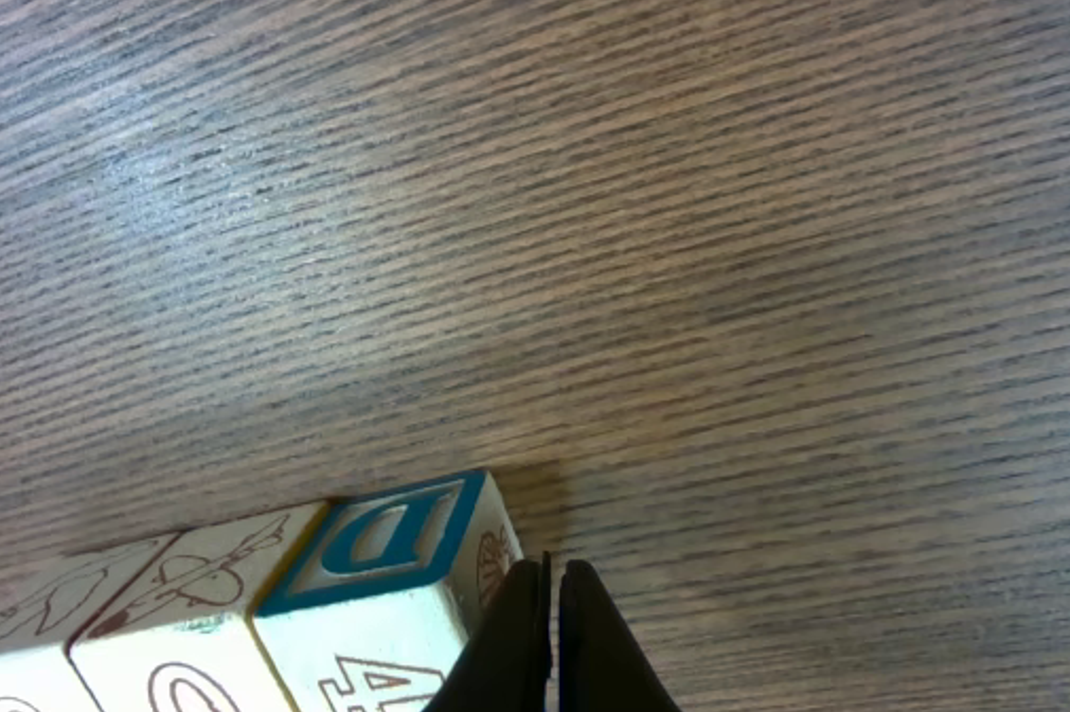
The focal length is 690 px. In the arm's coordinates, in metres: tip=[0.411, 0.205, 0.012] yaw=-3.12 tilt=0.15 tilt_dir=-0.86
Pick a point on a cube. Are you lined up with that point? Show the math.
Cube: pixel (373, 609)
Spot straight below the gripper: (565, 507)
Offset right in the picture ≈ -0.023 m
Offset up in the picture ≈ 0.000 m
Picture right, in the arm's axes = (cos(yaw), sin(yaw)) = (cos(-3.12), sin(-3.12)) = (-1.000, -0.022)
Picture up, in the arm's axes = (-sin(yaw), cos(yaw)) = (0.022, -1.000)
Move = offset right · picture right + offset up · picture up = -0.023 · (-1.000, -0.022) + 0.000 · (0.022, -1.000) = (0.023, 0.001) m
New position = tip + move = (0.411, 0.205) + (0.023, 0.001) = (0.434, 0.206) m
Length of the move = √(0.023² + 0.001²) = 0.023 m
Lined up (within 0.02 m)? 0.023 ≥ 0.02, so no
